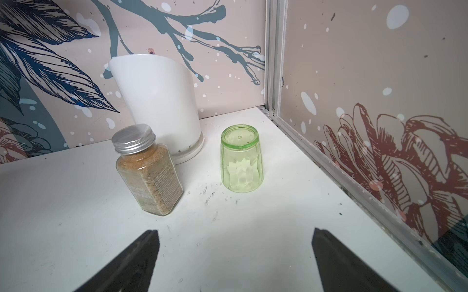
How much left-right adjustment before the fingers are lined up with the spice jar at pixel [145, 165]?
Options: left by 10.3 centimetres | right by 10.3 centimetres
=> left by 10.3 centimetres
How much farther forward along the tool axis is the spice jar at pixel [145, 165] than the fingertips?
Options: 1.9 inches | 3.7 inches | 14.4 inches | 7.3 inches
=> 3.7 inches
